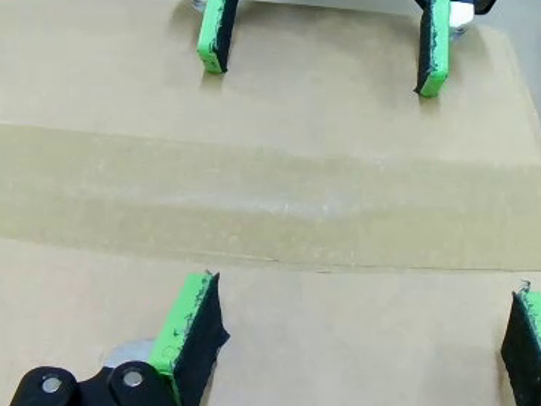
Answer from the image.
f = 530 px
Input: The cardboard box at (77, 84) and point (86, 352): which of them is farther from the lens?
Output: cardboard box at (77, 84)
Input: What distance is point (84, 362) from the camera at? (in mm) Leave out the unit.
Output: 151
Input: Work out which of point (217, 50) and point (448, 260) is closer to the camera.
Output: point (448, 260)
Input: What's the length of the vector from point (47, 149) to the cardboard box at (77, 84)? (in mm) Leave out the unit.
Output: 38
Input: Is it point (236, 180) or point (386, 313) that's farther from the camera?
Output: point (236, 180)
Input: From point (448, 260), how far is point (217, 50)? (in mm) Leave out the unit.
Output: 121
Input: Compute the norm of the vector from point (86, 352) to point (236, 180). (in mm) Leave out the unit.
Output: 79
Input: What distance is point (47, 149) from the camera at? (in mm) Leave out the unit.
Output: 201
